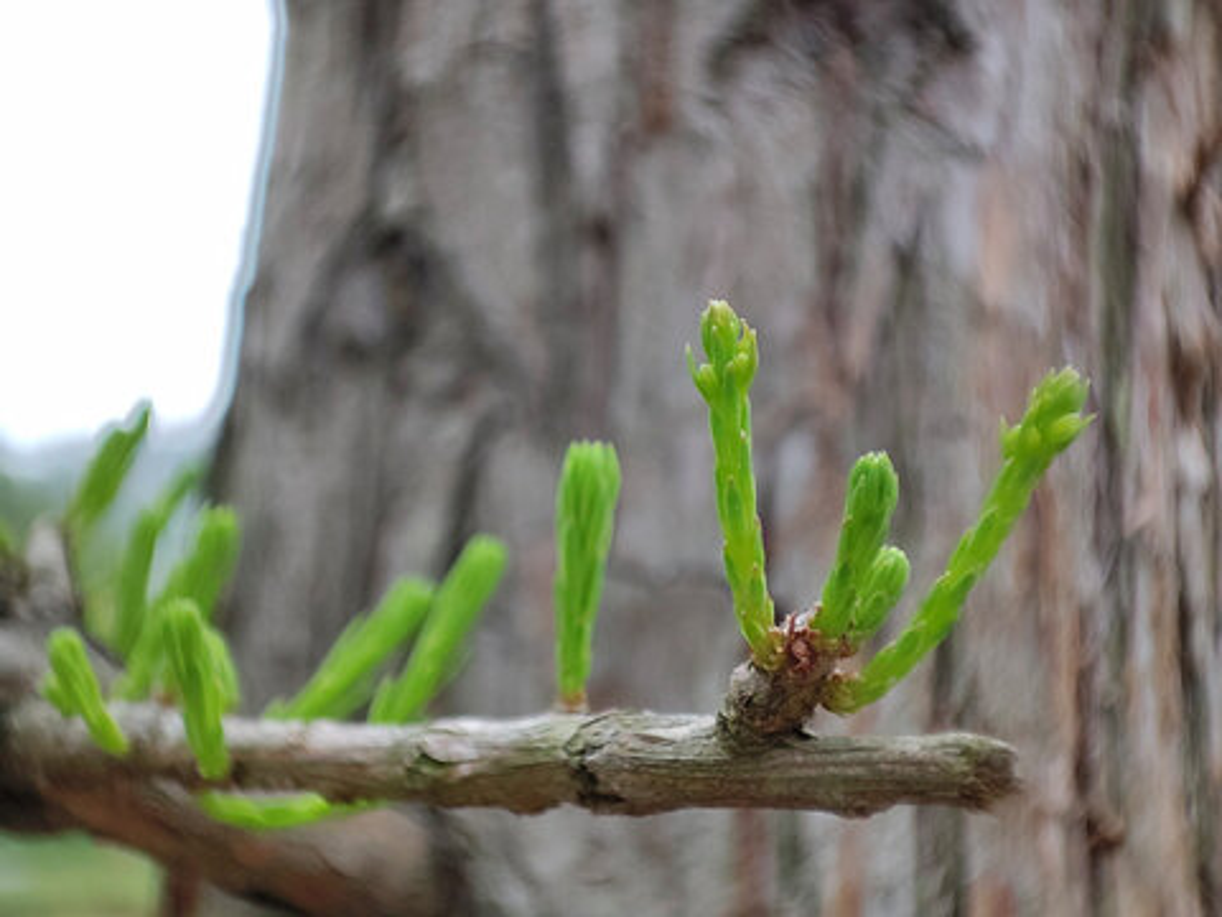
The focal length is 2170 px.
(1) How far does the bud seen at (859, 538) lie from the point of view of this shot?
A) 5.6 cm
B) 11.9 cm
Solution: B)
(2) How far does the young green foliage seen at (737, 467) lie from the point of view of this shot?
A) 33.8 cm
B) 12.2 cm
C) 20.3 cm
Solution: B)
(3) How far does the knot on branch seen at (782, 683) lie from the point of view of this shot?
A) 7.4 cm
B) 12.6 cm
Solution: B)
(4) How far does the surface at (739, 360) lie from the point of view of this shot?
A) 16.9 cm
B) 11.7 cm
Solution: B)
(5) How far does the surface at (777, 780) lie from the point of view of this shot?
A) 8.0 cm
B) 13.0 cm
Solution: B)
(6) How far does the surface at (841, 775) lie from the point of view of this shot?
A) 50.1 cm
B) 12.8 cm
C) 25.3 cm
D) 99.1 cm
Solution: B)
